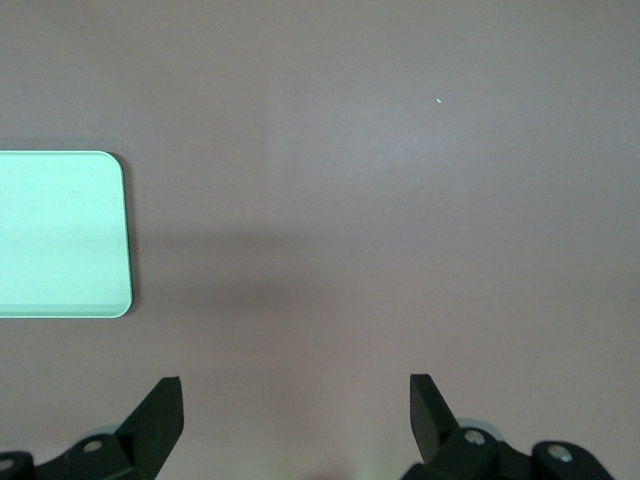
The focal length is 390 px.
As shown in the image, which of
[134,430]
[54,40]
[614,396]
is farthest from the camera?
[614,396]

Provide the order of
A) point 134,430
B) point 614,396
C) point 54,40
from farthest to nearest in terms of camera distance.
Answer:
point 614,396 → point 54,40 → point 134,430

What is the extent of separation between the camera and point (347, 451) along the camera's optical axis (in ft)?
2.211

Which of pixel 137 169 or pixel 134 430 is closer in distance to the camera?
pixel 134 430

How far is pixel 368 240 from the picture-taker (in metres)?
0.607

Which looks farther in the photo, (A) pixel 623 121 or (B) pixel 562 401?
(B) pixel 562 401

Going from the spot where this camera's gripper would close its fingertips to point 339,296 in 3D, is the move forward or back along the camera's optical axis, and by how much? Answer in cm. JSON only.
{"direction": "forward", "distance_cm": 46.0}

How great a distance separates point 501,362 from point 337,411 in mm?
287

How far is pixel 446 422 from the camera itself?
0.374 ft

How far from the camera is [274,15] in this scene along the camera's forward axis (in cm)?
55.0

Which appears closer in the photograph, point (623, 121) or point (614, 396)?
point (623, 121)

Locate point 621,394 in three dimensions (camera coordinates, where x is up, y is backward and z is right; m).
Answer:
(-0.259, -0.648, 0.505)

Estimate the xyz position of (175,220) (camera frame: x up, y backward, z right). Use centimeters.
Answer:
(3.3, -60.4, -23.0)

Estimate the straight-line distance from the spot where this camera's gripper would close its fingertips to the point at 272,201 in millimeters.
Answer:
456

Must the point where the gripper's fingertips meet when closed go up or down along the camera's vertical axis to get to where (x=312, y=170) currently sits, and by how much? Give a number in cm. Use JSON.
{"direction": "up", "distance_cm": 16.8}

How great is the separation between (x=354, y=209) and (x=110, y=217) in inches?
14.98

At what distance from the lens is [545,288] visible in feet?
2.025

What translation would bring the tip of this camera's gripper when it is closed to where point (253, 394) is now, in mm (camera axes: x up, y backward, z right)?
(-201, -493, -107)

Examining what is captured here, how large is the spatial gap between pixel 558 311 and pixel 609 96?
0.335 metres

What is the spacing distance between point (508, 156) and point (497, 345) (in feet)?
1.002

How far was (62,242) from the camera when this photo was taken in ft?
1.998

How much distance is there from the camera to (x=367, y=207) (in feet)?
1.961

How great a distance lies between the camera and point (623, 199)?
0.590 metres

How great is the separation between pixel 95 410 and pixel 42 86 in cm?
53.4

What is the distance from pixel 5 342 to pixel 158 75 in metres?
0.512

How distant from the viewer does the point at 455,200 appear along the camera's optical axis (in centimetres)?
59.4

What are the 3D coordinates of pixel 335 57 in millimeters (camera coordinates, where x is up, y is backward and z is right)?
(267, -559, 19)
